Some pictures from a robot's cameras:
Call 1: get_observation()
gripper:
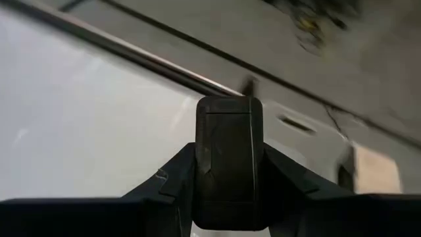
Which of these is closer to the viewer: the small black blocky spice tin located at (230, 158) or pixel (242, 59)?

the small black blocky spice tin located at (230, 158)

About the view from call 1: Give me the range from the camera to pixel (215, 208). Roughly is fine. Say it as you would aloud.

three inches

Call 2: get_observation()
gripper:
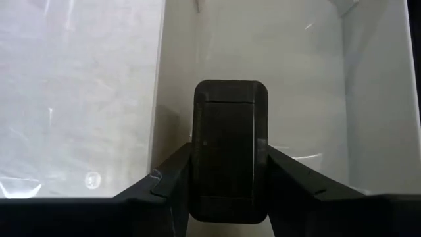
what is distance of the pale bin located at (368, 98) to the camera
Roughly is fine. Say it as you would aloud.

six inches

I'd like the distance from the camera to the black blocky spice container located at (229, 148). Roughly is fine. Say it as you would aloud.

three inches

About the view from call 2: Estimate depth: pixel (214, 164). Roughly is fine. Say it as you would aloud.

three inches

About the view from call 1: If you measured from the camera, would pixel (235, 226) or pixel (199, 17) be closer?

pixel (235, 226)

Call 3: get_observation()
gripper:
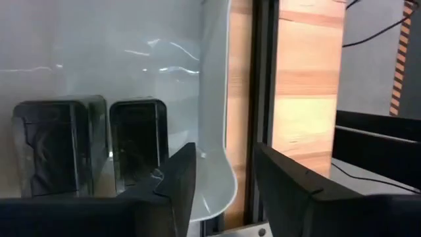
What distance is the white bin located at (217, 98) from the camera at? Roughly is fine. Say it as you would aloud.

seven inches

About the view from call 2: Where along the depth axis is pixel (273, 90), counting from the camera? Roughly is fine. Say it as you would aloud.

seven inches

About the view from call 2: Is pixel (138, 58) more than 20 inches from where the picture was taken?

nope

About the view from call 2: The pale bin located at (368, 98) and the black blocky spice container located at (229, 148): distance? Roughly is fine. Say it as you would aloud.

five inches

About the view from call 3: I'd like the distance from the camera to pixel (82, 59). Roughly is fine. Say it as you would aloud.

seven inches

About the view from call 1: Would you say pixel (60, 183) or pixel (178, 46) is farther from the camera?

pixel (178, 46)

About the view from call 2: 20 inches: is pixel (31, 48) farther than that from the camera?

nope

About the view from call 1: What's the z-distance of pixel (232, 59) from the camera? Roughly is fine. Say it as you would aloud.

fifty-nine inches

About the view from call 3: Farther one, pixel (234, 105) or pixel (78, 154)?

pixel (234, 105)

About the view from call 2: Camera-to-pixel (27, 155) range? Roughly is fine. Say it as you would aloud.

seven inches

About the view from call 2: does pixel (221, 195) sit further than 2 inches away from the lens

yep

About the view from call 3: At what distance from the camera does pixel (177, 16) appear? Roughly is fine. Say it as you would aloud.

eight inches

